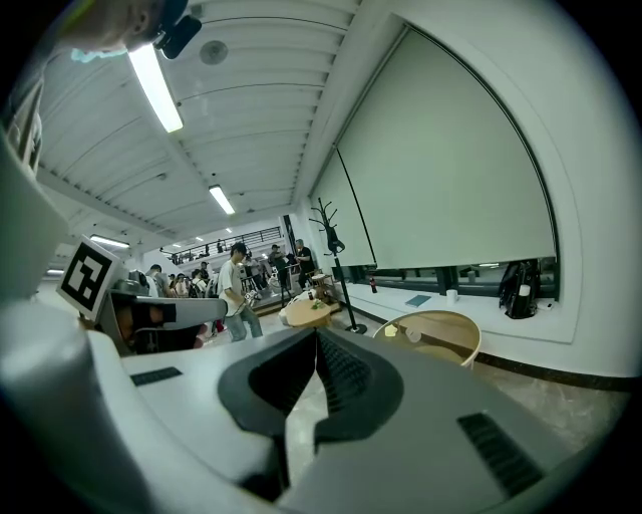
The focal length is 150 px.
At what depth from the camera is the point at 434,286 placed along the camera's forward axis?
1262 millimetres

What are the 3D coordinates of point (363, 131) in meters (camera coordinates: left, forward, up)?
(-0.518, 1.402, 1.399)

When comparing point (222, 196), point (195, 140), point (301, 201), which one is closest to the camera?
point (195, 140)

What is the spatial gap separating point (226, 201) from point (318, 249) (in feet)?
7.517

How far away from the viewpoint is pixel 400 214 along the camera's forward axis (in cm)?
134.6

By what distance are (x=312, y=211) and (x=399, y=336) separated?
3408mm

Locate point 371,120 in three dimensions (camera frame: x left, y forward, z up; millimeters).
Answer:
(-564, 1238, 1401)

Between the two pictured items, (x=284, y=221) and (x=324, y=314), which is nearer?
(x=324, y=314)

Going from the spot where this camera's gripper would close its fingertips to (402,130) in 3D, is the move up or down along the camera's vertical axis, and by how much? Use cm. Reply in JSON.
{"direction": "up", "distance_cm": 112.3}

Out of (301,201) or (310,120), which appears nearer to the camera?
(310,120)

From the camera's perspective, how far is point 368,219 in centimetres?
184.3

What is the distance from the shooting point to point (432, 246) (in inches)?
43.13

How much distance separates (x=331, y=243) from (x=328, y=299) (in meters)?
1.952

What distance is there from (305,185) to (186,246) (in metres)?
4.298

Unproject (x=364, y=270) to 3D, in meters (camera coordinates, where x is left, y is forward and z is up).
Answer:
(-0.874, 2.757, -0.307)

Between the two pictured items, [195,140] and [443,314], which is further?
[195,140]

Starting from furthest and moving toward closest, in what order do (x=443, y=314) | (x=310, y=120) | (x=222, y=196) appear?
(x=222, y=196)
(x=310, y=120)
(x=443, y=314)

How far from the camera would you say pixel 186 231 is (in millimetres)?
3568

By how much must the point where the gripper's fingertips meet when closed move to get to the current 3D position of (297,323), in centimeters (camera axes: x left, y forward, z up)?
(20.2, 134.4, -65.4)

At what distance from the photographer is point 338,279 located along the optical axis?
358.8 centimetres

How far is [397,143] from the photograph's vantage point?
1092 mm

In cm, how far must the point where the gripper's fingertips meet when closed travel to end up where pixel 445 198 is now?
131.0

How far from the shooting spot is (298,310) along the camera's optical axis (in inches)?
73.28

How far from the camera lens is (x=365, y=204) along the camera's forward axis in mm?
1814

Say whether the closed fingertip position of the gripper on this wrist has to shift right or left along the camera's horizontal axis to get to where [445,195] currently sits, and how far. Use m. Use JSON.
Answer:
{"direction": "right", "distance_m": 0.945}

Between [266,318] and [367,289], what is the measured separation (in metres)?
2.493

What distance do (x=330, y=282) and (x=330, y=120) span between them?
278.9 centimetres
